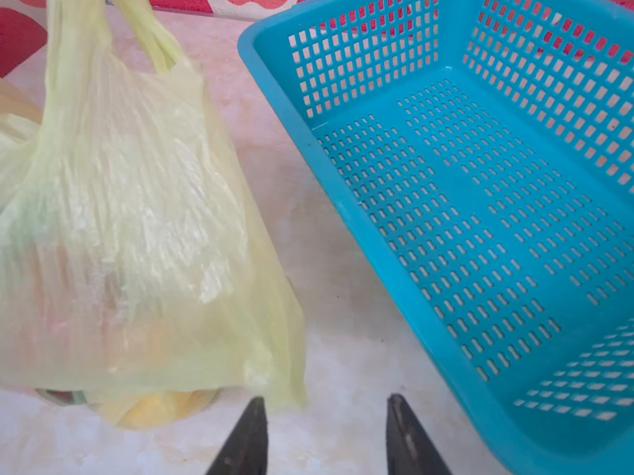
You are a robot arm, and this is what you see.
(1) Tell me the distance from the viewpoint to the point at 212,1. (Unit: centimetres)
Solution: Its depth is about 55.2 centimetres.
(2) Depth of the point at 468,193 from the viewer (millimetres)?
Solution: Maybe 306 millimetres.
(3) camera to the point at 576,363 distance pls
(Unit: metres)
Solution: 0.217 metres or so.
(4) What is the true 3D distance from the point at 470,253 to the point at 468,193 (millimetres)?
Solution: 58 millimetres
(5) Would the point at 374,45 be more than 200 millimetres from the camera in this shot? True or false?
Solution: True.
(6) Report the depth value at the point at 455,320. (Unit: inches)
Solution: 10.0 inches or so.
